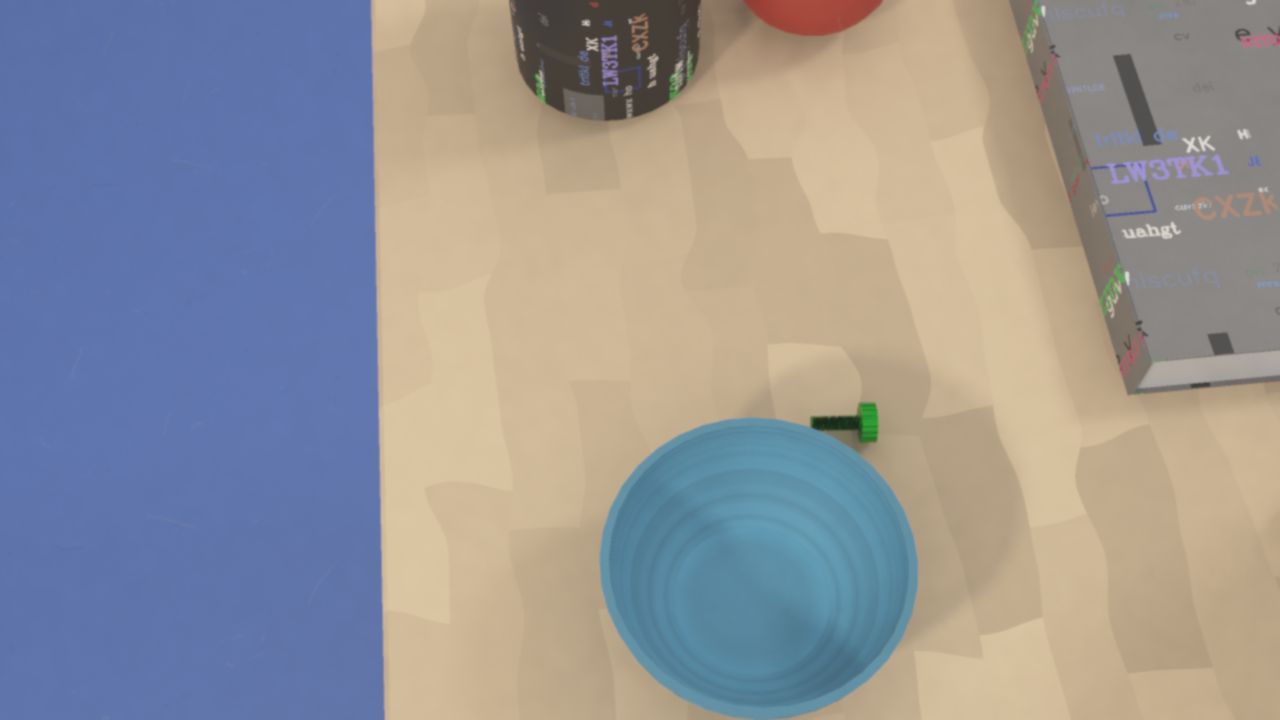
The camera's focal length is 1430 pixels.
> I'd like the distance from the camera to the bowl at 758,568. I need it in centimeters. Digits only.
48.9
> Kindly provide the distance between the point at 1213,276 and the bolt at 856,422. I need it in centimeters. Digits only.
14.1
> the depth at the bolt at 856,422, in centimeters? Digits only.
51.0
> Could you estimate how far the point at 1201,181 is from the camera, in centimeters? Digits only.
53.9
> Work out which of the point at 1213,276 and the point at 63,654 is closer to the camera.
point at 1213,276
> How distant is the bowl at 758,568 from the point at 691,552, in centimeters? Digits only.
2.4
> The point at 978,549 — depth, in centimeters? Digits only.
49.6
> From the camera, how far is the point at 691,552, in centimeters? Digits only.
49.2
